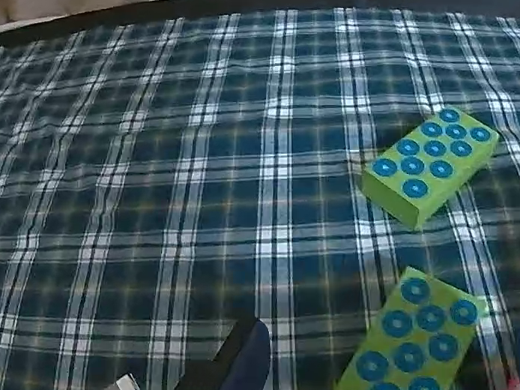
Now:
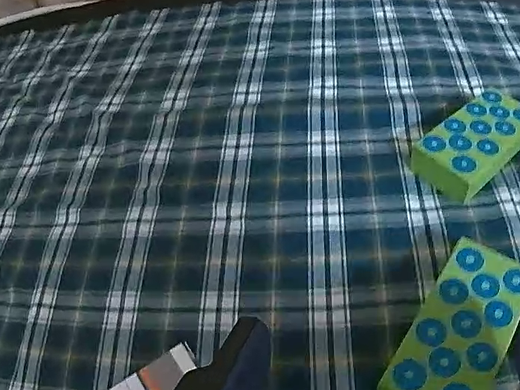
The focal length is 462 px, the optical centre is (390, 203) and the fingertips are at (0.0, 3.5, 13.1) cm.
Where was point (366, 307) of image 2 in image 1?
[312, 337]
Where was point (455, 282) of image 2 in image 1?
[399, 314]
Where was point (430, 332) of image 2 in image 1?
[371, 366]
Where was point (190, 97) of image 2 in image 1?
[148, 119]
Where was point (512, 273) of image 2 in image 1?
[460, 304]
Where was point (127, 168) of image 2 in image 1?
[85, 192]
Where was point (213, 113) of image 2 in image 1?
[169, 135]
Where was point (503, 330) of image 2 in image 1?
[448, 364]
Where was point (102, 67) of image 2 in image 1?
[65, 87]
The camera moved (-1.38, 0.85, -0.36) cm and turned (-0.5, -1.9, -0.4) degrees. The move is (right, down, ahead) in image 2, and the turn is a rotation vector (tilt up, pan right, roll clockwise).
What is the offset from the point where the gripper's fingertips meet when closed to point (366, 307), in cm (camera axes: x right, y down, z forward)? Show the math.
In image 1: (312, 337)
Lens distortion: too large to triangulate
Estimated depth: about 15.4 cm
Right of the camera = (x - centre x) * depth / focal length = (366 - 390) * 15.4 / 462 = -0.8 cm
Down from the camera = (y - centre y) * depth / focal length = (307 - 203) * 15.4 / 462 = 3.5 cm
Offset = (right, down, depth) - fingertips = (-0.8, 3.5, 15.4) - (0.0, 3.5, 13.1) = (-0.8, 0.0, 2.3) cm
Would closing now pinch that exact spot? no
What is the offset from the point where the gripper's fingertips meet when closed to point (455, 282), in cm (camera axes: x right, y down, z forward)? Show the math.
In image 1: (399, 314)
Lens distortion: small
Without the rotation = (399, 314) rotated by (0.5, 1.9, 0.4) degrees = (414, 310)
Disparity in x = 414 - 455 = -41 px
Pixels from centre = 414 - 390 = 24 px
Depth = (focal length * move right - pixels from centre * move ahead) / disparity = (462 * (-1.38) - 24 * (-0.36)) / (-41) = (-637.56 - (-8.64)) / (-41) = -628.92 / (-41) = 15.3 cm
Right of the camera = (x - centre x) * depth / focal length = (455 - 390) * 15.3 / 462 = 2.2 cm
Down from the camera = (y - centre y) * depth / focal length = (282 - 203) * 15.3 / 462 = 2.6 cm
Offset = (right, down, depth) - fingertips = (2.2, 2.6, 15.3) - (0.0, 3.5, 13.1) = (2.2, -0.9, 2.2) cm
Would closing now pinch that exact spot? no
